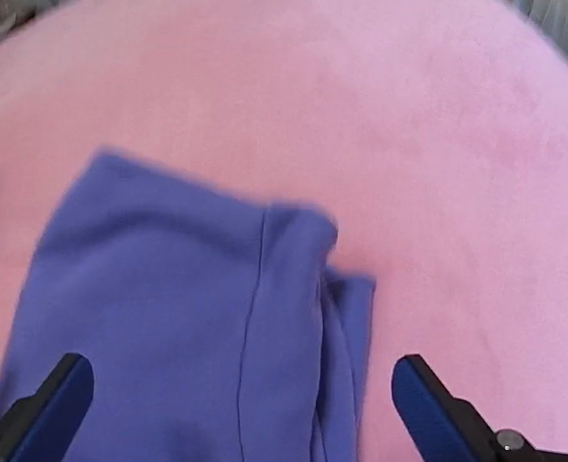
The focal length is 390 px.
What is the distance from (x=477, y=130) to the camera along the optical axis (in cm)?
31.1

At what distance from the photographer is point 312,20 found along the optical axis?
1.610ft

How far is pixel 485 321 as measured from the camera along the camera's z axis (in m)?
0.224

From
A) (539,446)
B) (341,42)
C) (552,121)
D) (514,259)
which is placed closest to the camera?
(539,446)

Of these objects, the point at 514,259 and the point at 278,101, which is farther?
the point at 278,101

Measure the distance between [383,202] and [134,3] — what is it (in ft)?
2.786

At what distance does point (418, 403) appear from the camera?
0.313 feet

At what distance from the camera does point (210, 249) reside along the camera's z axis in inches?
9.01

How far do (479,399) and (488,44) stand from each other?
15.15 inches

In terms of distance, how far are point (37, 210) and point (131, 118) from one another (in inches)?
6.58

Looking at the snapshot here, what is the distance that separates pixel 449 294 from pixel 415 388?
16.1cm

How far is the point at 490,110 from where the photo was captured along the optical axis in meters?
0.320

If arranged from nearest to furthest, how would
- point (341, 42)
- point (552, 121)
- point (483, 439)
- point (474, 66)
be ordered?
point (483, 439) < point (552, 121) < point (474, 66) < point (341, 42)

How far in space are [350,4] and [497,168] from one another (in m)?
0.360

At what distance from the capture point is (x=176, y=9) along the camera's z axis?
2.165 feet

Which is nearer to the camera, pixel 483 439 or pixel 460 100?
pixel 483 439

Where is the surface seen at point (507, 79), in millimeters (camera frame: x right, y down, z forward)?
(239, -159, 336)

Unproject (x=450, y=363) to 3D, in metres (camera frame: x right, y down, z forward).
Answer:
(0.106, 0.081, 0.217)

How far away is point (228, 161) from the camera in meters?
0.358

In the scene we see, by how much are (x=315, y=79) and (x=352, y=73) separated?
0.134 feet

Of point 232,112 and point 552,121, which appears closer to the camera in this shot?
point 552,121

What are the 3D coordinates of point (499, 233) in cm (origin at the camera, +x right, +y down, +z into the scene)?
(16.1, 0.1, 25.5)

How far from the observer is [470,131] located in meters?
0.312
